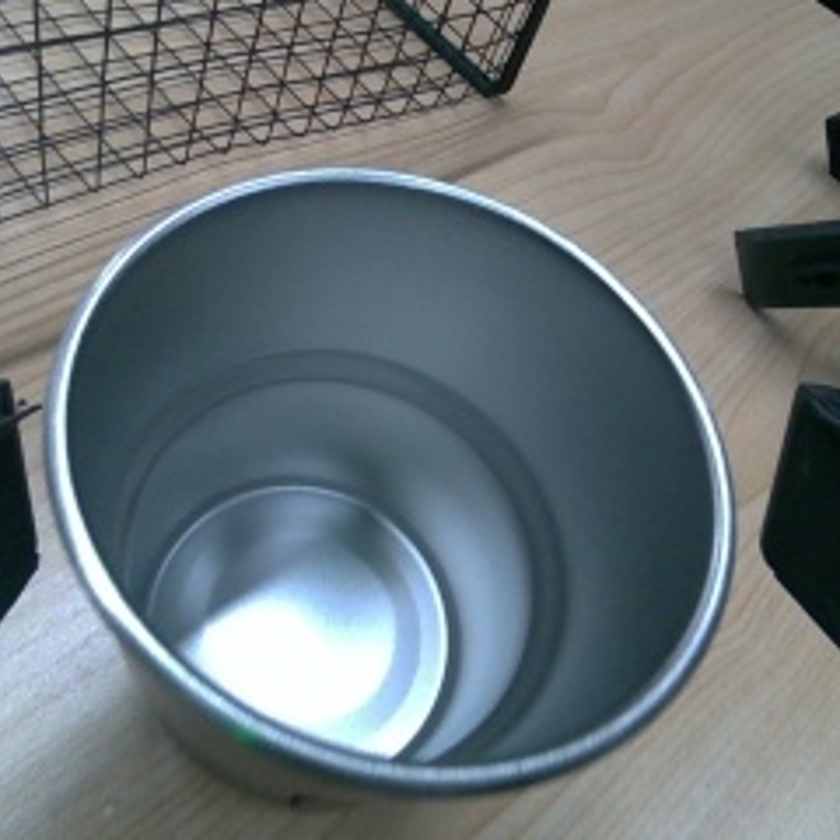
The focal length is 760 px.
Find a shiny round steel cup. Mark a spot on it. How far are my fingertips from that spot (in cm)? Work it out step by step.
Where the fingertips would meet: at (417, 433), depth ≈ 11.2 cm
Shiny round steel cup: at (390, 481), depth ≈ 15.0 cm
Forward = object depth - fingertip depth = 15.0 - 11.2 = 3.8 cm
Right of the fingertips ≈ -0.2 cm
Down from the fingertips ≈ 1.0 cm
Straight-line distance = sqrt(forward^2 + right^2 + down^2) = sqrt(3.8^2 + (-0.2)^2 + 1.0^2) = 3.9 cm
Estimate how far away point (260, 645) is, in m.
0.147
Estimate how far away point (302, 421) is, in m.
0.144
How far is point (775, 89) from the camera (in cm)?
31.5
